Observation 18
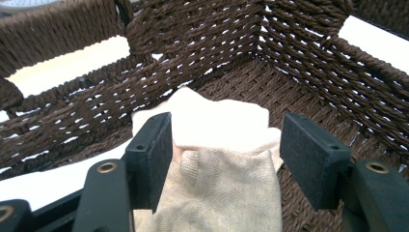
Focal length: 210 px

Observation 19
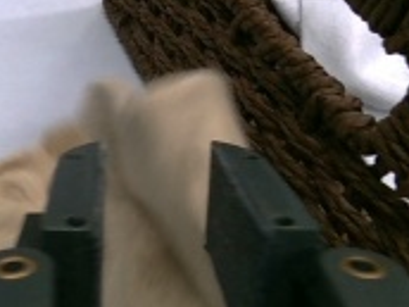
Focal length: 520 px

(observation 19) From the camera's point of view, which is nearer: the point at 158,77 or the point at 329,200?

the point at 329,200

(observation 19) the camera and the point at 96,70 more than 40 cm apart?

no

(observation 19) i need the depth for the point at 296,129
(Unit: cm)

15.7 cm

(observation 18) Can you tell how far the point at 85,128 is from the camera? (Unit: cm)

18.1 cm

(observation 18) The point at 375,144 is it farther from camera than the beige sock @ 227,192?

yes

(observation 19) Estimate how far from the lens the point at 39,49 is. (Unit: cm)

23.7 cm

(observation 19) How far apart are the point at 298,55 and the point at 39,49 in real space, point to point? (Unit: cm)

13.5 cm

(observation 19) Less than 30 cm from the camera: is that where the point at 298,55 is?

yes

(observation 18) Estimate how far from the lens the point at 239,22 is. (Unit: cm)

20.9 cm

